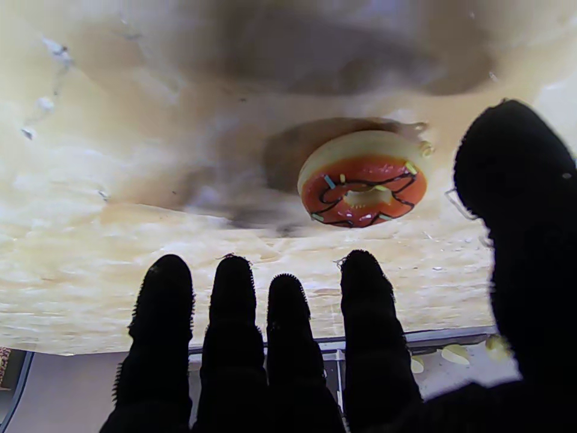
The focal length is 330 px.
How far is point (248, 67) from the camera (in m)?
0.091
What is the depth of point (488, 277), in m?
0.300
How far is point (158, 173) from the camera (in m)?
0.131
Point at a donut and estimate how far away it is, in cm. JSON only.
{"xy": [363, 175], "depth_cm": 11.1}
